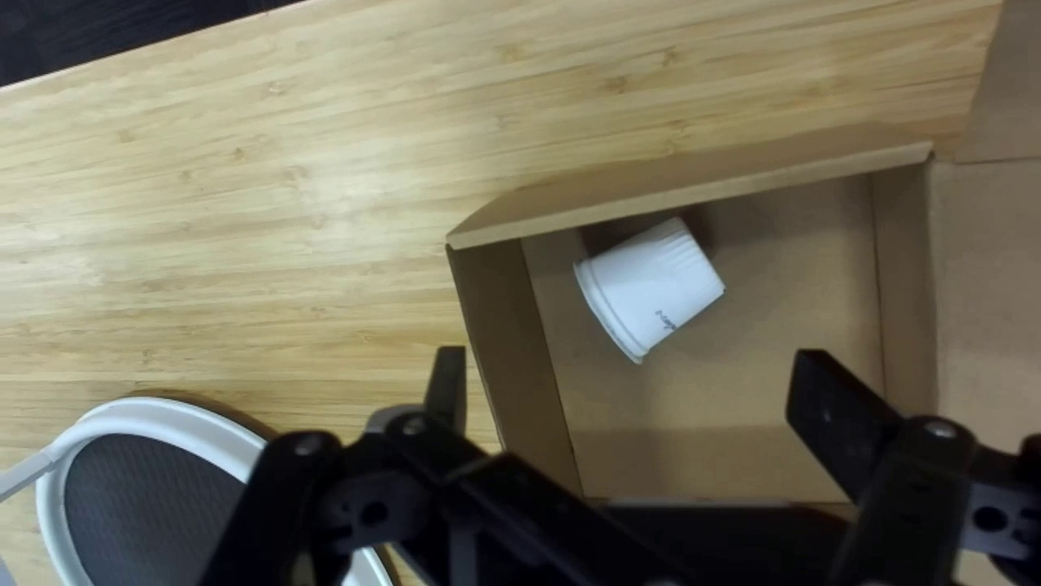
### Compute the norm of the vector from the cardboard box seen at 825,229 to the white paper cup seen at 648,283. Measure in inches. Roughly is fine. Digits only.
3

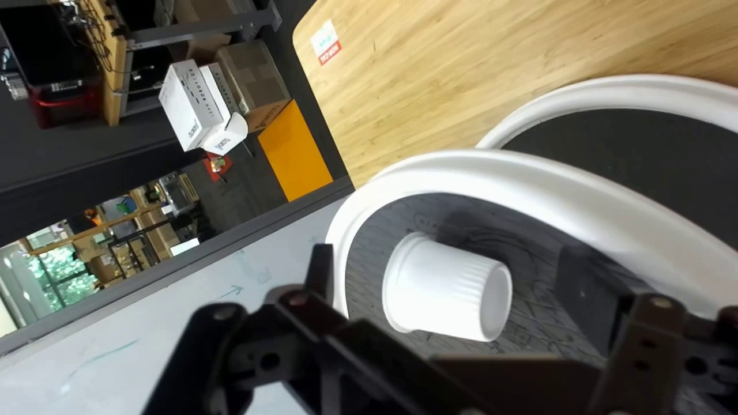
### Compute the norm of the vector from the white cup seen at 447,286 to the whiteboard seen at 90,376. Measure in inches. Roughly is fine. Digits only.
32

